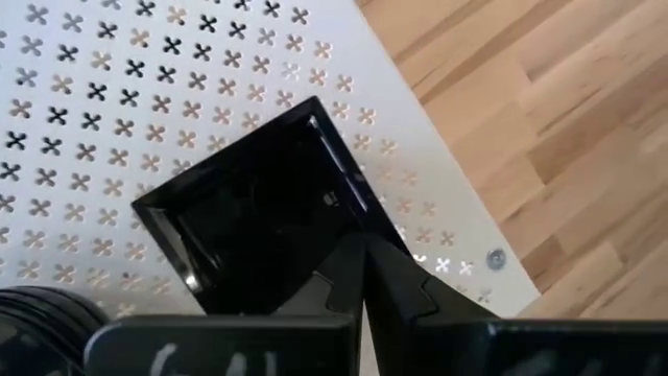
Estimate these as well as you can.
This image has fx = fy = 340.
### Depth reading at the square black plate seen at <251, 213>?
13.2 centimeters.

### How much distance separates the camera from the spot at pixel <187, 81>?
12.8 centimeters.

### How far away does the spot at pixel <622, 118> sit from the point where this was shot?
34.7 centimeters.

### How far from the camera would you say the spot at pixel <394, 170> is?
14.2 centimeters.

### Give me the depth of the spot at pixel <220, 39>.
12.9 centimeters.

### Distance of the spot at pixel <133, 306> from the lens?
12.7 centimeters.

### What's the z-distance of the spot at pixel <266, 89> from the camera?
13.2 centimeters.

### Looking at this photo, what's the depth of the spot at pixel <248, 150>?
12.9 centimeters.

